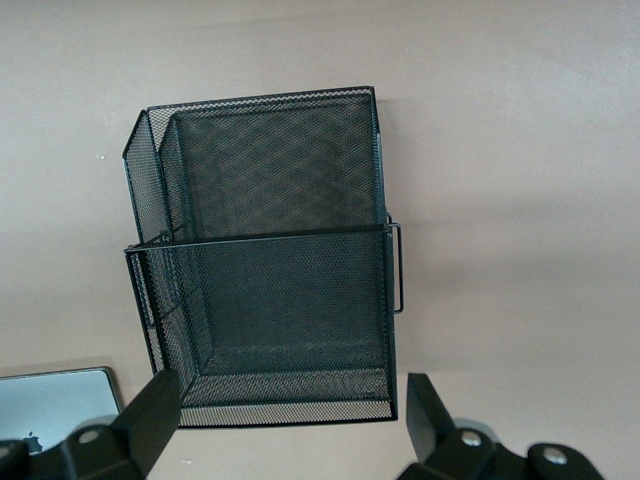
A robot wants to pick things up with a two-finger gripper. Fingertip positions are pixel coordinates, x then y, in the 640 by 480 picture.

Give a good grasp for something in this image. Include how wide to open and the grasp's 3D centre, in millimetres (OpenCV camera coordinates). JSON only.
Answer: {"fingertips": [[325, 109], [333, 82]], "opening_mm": 32, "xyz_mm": [8, -172, 457]}

